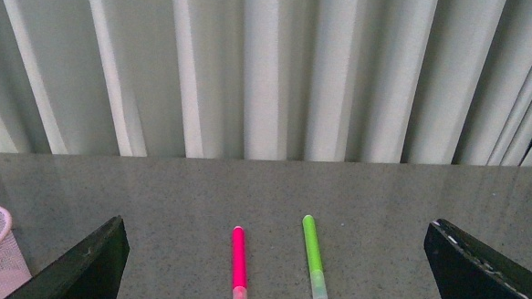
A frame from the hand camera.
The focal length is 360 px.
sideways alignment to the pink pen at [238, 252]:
1.1 centimeters left
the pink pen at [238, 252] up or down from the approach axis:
down
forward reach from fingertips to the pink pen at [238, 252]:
24.0 centimeters
